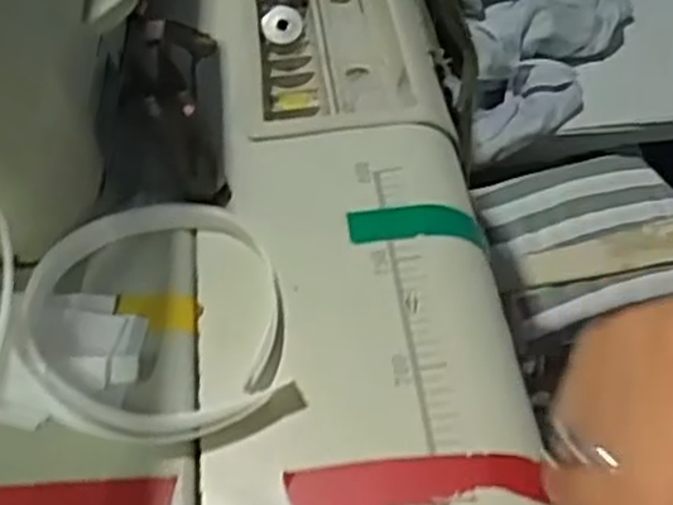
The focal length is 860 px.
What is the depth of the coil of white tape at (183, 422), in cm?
31.0
